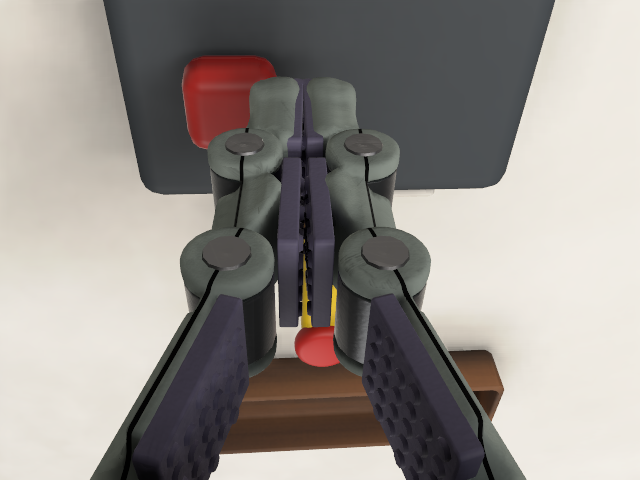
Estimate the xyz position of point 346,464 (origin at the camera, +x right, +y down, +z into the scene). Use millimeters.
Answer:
(20, 167, 444)

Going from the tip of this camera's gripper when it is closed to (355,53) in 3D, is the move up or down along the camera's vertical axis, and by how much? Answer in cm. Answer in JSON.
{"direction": "up", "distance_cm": 3.5}

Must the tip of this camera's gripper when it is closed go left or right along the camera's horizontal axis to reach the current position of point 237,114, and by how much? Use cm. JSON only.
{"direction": "left", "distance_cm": 1.9}

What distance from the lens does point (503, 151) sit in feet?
0.667

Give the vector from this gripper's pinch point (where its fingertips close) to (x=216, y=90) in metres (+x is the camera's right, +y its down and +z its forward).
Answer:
(-0.024, -0.020, 0.020)

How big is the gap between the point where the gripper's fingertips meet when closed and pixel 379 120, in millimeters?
60

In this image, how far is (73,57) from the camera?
0.726ft

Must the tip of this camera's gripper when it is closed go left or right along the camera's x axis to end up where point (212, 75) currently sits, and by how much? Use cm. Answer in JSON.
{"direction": "left", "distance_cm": 2.5}

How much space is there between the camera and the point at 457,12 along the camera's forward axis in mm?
169

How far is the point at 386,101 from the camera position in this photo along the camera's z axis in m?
0.186

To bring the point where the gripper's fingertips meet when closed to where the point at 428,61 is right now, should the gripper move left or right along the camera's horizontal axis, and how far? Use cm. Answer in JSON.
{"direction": "right", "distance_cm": 3.6}

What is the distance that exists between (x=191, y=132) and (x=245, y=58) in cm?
2.6

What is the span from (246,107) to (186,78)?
0.68 inches

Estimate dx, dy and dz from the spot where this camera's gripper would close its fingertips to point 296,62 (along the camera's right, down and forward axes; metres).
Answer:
(-0.003, -0.032, 0.037)

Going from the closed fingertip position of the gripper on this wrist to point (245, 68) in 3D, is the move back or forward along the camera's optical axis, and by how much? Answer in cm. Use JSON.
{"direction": "forward", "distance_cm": 2.1}

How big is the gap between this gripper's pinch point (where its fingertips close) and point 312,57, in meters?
0.050

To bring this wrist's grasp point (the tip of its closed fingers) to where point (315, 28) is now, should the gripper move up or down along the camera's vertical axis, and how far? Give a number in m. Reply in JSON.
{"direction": "up", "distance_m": 0.040}

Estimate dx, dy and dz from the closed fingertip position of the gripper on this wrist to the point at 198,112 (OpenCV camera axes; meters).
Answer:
(-0.029, -0.015, 0.025)

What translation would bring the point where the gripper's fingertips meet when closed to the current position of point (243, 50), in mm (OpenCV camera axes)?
(-18, -35, 33)

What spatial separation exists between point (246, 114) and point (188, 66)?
0.020 m
